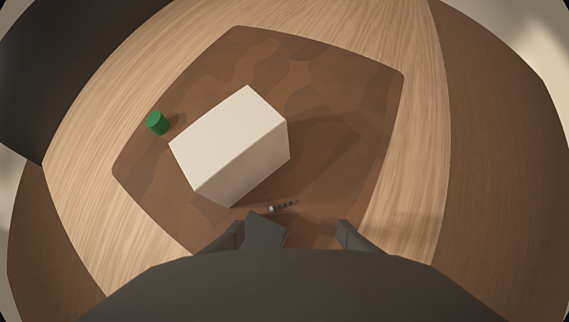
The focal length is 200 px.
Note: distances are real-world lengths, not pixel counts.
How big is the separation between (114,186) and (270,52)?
36.1cm

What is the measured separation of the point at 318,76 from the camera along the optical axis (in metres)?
0.30

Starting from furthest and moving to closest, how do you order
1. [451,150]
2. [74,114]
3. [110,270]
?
[451,150] → [74,114] → [110,270]

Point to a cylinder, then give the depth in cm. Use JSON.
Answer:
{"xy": [157, 123], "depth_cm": 25.2}

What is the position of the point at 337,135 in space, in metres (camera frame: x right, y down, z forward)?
(0.070, -0.034, 0.254)

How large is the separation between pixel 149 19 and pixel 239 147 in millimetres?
780

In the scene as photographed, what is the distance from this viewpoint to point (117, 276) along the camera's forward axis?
192mm

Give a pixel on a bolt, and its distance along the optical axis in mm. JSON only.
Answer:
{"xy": [280, 206], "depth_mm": 219}

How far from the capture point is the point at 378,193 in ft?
0.73

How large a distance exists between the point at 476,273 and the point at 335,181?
1.38 m

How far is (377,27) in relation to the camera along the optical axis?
14.08 inches

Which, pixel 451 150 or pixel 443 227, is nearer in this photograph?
pixel 443 227

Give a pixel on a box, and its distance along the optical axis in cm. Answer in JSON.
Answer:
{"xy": [233, 147], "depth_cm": 15.9}

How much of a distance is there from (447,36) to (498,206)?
6.680 ft

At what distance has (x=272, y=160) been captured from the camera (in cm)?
21.0

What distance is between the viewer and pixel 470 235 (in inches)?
30.73

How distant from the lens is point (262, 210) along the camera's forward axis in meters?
0.22

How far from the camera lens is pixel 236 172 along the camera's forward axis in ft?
0.57

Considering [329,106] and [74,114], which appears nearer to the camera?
[329,106]

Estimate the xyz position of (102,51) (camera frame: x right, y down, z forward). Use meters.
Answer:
(-0.617, -0.373, 0.404)
